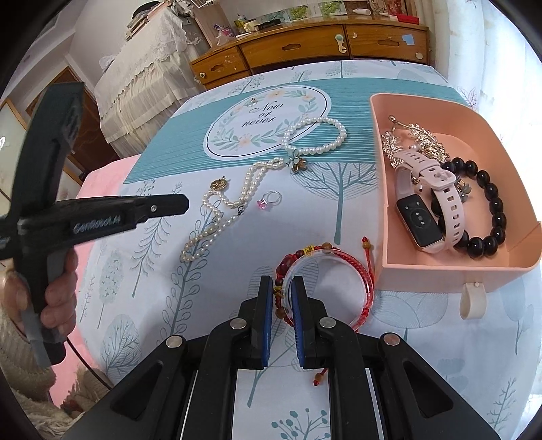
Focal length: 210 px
Input: In terms of distance from the camera, by what margin does point column 234, row 151 exceed point column 313, row 241? In millimeters, please. Reply in plain English.
Output: Compared with point column 313, row 241, point column 234, row 151 is farther from the lens by 93 millimetres.
Input: In terms of distance from the camera, by what margin does point column 198, row 166 exceed point column 360, row 187? In millimeters, please. Reply in plain English.
Output: Compared with point column 360, row 187, point column 198, row 166 is farther from the lens by 98 millimetres.
Input: In terms of distance from the camera, by what margin does point column 264, row 264 exceed point column 162, row 354? In millimeters, please. Reply in plain English.
Output: Compared with point column 162, row 354, point column 264, row 264 is farther from the lens by 108 millimetres.
Input: What is the depth value of point column 409, row 327? In millimeters, please. Reply in plain English.
Output: In this image, the depth of point column 409, row 327 is roughly 106 millimetres.
Input: dist point column 234, row 151 to point column 162, row 354? In millimeters, please. Reply in plain English.
Output: The straight-line distance between point column 234, row 151 and point column 162, row 354 is 247 millimetres.
Input: Checking: how far is point column 264, row 264 from point column 313, row 241? In millimeters, please. Reply in plain English.
Output: Going straight from point column 264, row 264 to point column 313, row 241 covers 43 millimetres.
Input: I'd like to know the distance between point column 198, row 166 and point column 409, row 327. In millimeters, please. Reply in plain English.
Output: The distance from point column 198, row 166 to point column 409, row 327 is 298 millimetres.
